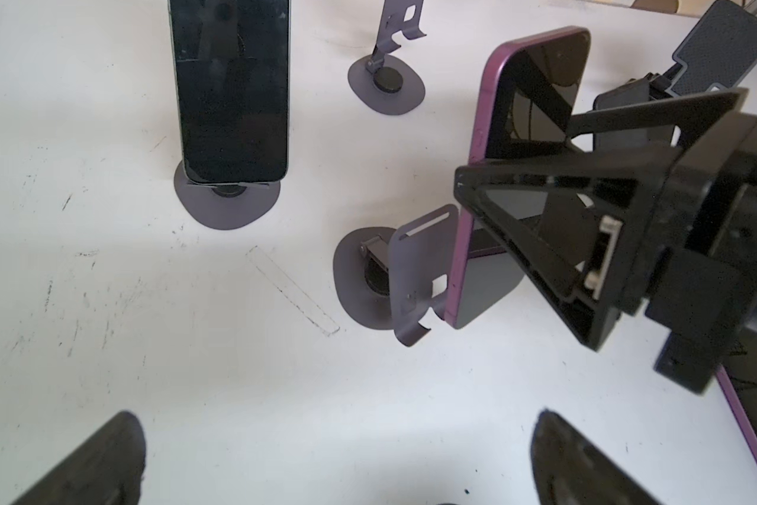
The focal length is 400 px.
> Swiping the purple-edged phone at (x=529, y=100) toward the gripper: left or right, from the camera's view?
Left.
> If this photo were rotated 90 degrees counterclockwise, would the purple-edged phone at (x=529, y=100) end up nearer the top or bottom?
Top.
